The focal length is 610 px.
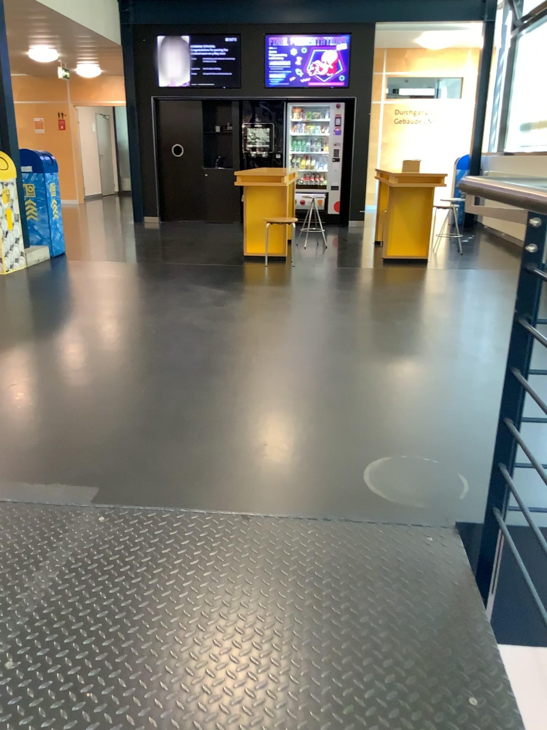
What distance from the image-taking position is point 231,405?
2.68 m

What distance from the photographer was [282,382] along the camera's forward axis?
2.96m

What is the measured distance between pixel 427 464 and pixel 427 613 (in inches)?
30.7

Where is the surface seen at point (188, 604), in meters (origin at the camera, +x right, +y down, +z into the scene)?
(-0.21, 0.61, 1.48)

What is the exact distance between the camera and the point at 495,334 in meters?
3.69

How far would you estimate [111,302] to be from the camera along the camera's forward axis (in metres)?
4.47

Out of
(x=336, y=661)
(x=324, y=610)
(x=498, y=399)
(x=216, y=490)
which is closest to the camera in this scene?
(x=336, y=661)

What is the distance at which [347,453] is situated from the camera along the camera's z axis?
7.43 feet

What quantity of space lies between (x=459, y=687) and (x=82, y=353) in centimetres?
264

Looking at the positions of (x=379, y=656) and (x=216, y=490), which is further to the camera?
(x=216, y=490)

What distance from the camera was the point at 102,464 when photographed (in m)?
2.15

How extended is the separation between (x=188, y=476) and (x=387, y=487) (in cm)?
68

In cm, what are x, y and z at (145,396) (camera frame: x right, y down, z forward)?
(-58, 18, 276)

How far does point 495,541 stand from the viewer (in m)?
1.67

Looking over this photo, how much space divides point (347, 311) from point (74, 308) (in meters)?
1.95

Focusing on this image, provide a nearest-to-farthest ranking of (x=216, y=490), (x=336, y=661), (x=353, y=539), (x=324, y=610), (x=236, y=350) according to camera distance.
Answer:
(x=336, y=661)
(x=324, y=610)
(x=353, y=539)
(x=216, y=490)
(x=236, y=350)

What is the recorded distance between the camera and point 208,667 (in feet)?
4.27

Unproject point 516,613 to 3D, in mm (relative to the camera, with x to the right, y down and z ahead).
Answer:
(769, 808, 1915)

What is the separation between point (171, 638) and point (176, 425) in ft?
3.83

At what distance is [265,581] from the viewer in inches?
61.6

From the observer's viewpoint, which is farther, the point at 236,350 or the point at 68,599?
the point at 236,350

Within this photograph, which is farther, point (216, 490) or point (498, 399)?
point (216, 490)

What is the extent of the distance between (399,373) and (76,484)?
1710mm
